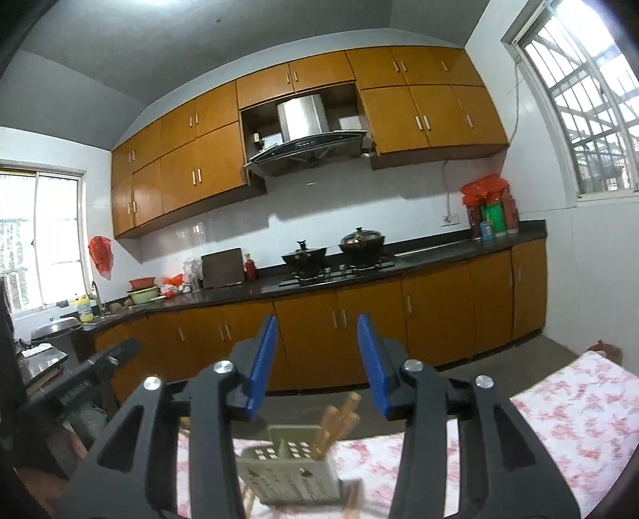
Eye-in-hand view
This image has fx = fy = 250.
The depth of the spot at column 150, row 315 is 1.569 m.
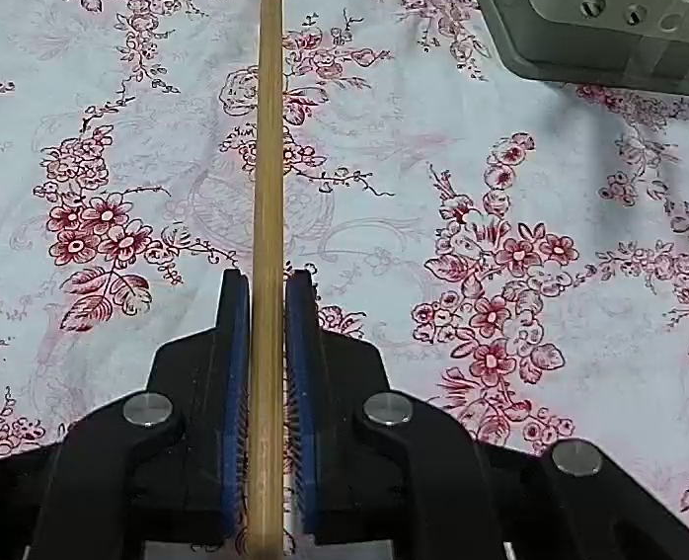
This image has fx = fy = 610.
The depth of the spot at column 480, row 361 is 0.138 m.
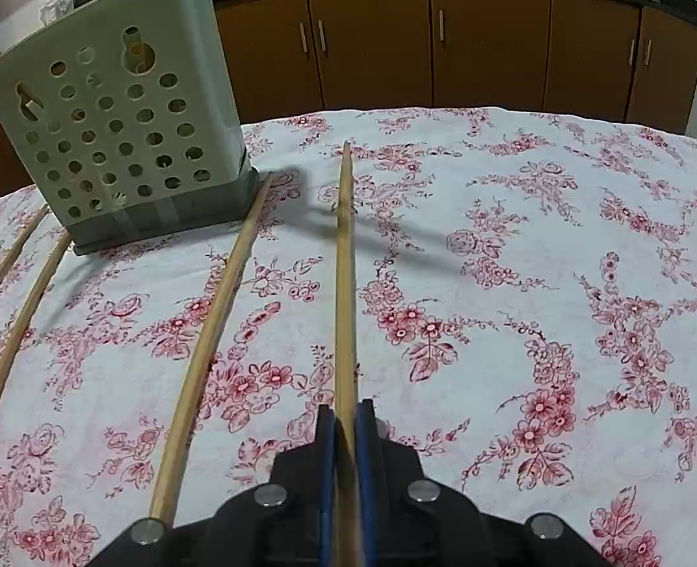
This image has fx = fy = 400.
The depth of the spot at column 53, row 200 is 0.191 m.
